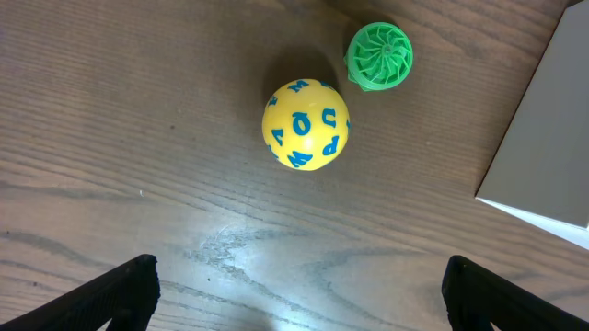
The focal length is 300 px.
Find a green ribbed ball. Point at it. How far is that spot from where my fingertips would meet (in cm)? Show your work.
Where the fingertips would meet: pixel (293, 271), depth ≈ 9.5 cm
Green ribbed ball: pixel (379, 56), depth ≈ 22.6 cm
Forward = object depth - fingertip depth = 22.6 - 9.5 = 13.1 cm
Right of the fingertips ≈ 6.4 cm
Down from the fingertips ≈ -11.7 cm
Distance = √(forward² + right² + down²) = √(13.1² + 6.4² + (-11.7)²) = 18.7 cm
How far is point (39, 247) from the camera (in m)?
0.25
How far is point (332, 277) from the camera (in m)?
0.27
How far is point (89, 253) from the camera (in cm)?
25.4
